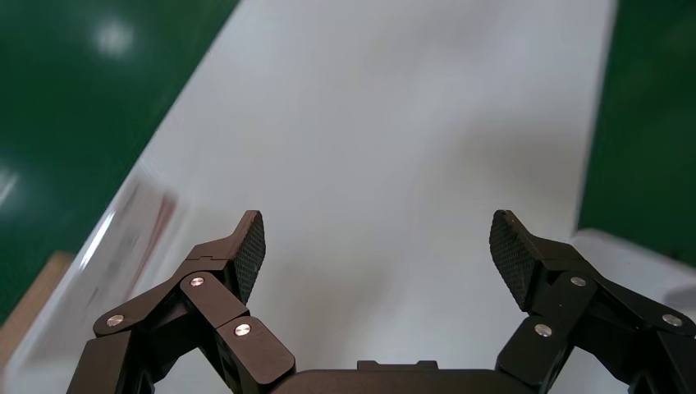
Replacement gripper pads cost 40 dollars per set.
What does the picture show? A robot gripper with two dark jaws is held over a smooth white surface, with green areas on either side and a blurry clear object at the left.
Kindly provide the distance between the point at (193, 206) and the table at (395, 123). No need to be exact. roughly 26 centimetres
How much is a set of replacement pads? A set of replacement pads costs 40 dollars.
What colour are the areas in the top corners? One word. Green
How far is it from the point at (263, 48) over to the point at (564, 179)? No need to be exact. roughly 42 centimetres
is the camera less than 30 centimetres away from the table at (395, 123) no
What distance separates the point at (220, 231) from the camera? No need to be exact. roughly 39 centimetres
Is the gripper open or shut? The gripper is open.
